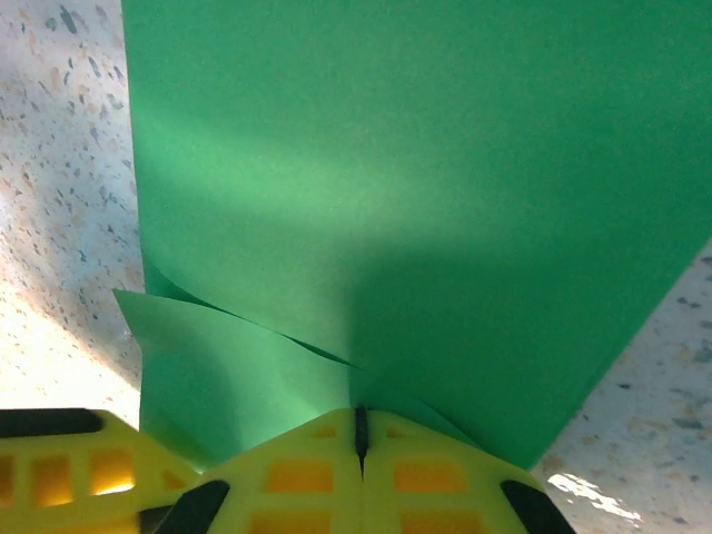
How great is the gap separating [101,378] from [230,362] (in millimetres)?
73

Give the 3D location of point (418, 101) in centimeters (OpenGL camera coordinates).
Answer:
(0.9, 2.4, -6.1)

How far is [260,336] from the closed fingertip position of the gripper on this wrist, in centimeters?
3.1

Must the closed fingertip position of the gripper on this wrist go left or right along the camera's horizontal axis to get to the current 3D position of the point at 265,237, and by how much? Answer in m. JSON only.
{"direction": "left", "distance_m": 0.019}

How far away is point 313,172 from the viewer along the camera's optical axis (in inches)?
2.90

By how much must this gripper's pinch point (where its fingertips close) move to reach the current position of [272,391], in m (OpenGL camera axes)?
(-0.022, 0.006, -0.010)

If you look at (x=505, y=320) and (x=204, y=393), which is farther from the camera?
(x=204, y=393)

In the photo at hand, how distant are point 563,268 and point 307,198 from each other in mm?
43

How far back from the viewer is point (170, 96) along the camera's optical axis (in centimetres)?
8.1

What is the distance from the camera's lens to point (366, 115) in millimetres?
65

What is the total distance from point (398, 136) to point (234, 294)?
5.2 cm

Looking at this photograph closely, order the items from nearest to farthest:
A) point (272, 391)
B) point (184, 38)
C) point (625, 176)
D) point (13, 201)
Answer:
point (625, 176) < point (184, 38) < point (272, 391) < point (13, 201)

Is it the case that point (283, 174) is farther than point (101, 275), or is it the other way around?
point (101, 275)

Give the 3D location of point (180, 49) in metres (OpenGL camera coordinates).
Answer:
(-0.031, 0.039, -0.076)

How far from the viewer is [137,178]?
0.096m

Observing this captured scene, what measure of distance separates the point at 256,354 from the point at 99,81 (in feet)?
0.218

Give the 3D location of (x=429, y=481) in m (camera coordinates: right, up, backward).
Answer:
(0.012, -0.033, -0.069)

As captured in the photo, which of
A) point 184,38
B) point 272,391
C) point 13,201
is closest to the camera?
point 184,38

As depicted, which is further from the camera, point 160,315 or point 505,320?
point 160,315

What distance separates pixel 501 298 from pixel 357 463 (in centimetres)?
3.4

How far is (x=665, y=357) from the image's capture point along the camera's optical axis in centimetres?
5.9

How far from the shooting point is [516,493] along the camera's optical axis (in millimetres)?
59

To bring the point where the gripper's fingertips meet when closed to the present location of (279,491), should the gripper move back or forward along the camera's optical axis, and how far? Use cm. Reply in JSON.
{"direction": "back", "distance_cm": 2.9}

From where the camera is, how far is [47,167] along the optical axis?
0.364ft

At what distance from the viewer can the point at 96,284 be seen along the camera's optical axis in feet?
0.406

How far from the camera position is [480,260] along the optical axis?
0.066 m

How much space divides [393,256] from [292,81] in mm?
32
